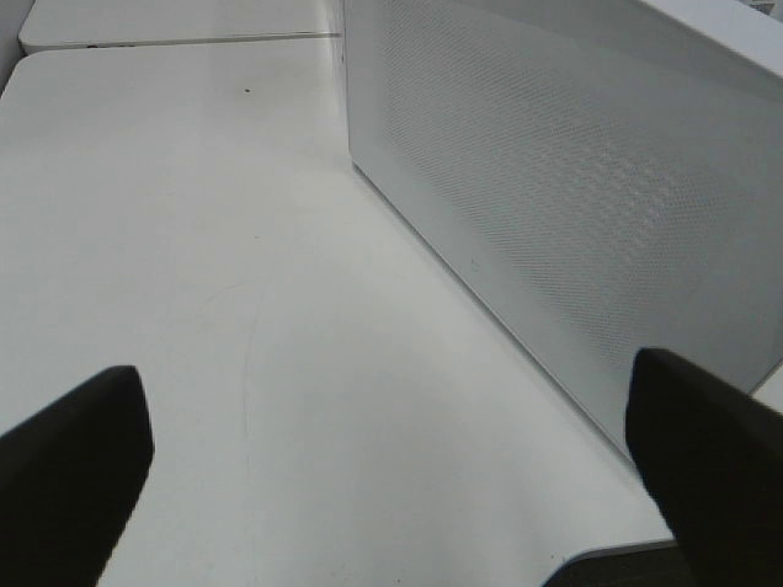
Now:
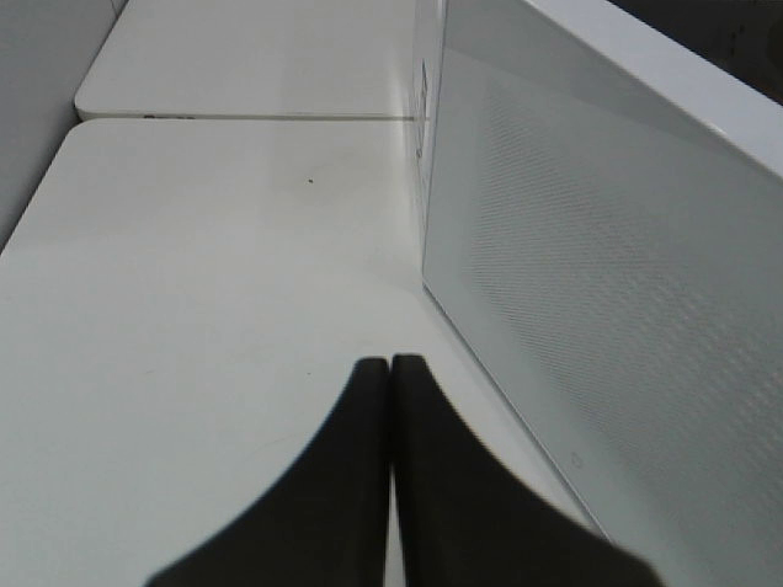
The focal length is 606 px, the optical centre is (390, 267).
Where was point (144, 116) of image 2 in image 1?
[87, 46]
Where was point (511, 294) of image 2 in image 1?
[416, 140]
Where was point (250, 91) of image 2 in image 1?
[186, 19]
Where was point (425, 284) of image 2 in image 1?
[354, 162]
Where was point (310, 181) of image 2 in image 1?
[248, 91]
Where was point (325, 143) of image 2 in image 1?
[259, 59]
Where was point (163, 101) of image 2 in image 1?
[103, 32]
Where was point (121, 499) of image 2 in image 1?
[103, 337]
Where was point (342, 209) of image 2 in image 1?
[278, 112]
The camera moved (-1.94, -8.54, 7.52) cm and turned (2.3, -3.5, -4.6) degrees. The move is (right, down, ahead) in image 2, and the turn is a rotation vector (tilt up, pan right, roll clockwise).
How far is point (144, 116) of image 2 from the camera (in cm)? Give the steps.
Same point in image 1: (87, 46)
Lens distortion: small
Without the rotation = (87, 46) rotated by (-2.3, 3.5, 4.6) degrees = (153, 58)
Parallax in y = 58 - 116 = -58 px
Pixels from centre = 58 - 267 = -209 px
Depth = (focal length * move down - pixels from centre * move ahead) / parallax = (606 * (-8.54) - (-209) * 7.52) / (-58) = (-5175.24 - (-1571.68)) / (-58) = -3603.56 / (-58) = 62.1 cm
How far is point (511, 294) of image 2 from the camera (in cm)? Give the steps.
Same point in image 1: (416, 140)
Lens distortion: small
Without the rotation = (416, 140) rotated by (-2.3, 3.5, 4.6) degrees = (462, 169)
Parallax in y = 169 - 294 = -125 px
Pixels from centre = 169 - 267 = -98 px
Depth = (focal length * move down - pixels from centre * move ahead) / parallax = (606 * (-8.54) - (-98) * 7.52) / (-125) = (-5175.24 - (-736.96)) / (-125) = -4438.28 / (-125) = 35.5 cm
